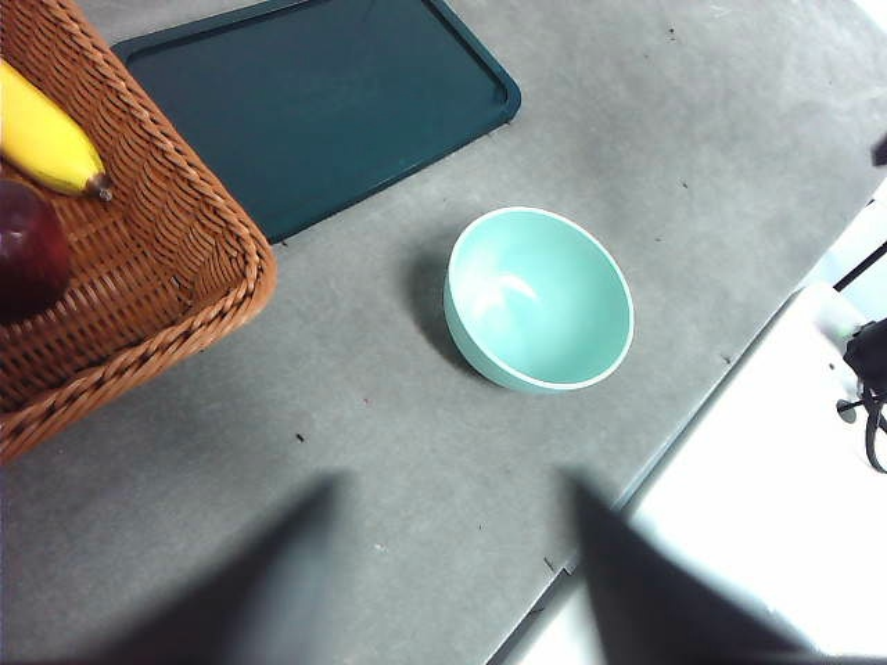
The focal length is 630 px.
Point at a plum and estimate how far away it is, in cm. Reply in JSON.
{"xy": [28, 250], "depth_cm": 27.3}
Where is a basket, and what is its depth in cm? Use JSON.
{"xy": [154, 277], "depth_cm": 34.2}
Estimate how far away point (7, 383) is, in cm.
29.7
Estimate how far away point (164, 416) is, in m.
0.323
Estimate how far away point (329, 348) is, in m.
0.369
